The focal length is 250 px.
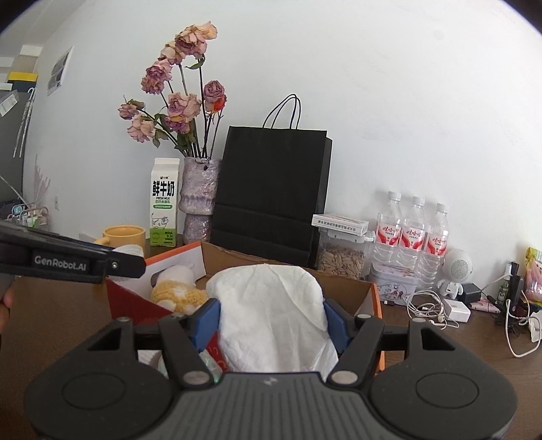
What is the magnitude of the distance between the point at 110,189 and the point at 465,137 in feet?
4.208

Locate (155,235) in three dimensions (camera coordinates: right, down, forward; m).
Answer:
(-0.309, -0.024, 0.623)

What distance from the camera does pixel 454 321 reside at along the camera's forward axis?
1.308 ft

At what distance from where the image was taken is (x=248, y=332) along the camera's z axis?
12.8 cm

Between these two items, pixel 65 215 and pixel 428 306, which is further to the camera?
pixel 65 215

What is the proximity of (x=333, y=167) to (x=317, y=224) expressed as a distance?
0.715ft

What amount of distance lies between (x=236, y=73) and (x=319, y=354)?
30.86 inches

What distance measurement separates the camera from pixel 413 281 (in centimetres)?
46.2

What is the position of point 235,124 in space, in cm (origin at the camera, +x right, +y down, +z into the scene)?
(-10.6, -34.9, 66.8)

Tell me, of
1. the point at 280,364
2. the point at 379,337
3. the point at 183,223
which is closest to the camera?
the point at 379,337

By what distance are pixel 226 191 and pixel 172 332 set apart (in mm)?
549

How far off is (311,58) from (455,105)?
0.412 m

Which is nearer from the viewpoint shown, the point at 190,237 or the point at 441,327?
the point at 441,327

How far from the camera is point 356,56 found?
508mm

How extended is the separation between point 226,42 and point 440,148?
0.715 m

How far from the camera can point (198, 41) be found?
1.172 ft

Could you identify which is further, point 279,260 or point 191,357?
point 279,260

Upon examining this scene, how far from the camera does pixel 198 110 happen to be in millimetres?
528

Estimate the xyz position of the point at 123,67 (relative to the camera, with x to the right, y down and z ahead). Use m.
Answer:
(-0.675, -0.812, 0.786)

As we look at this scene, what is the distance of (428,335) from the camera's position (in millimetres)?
74

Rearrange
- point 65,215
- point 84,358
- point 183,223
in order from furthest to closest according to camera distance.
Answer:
1. point 65,215
2. point 183,223
3. point 84,358

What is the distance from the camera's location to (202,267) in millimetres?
479

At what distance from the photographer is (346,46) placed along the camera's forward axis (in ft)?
1.668
